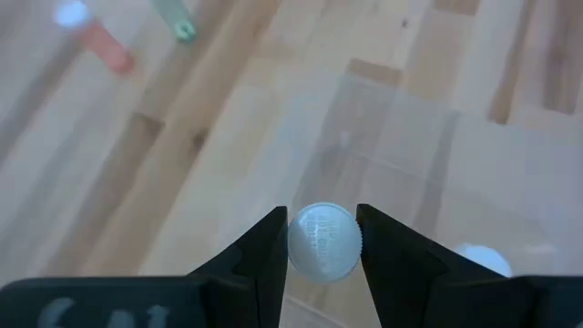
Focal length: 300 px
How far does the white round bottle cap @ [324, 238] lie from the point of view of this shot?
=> ~9.7 centimetres
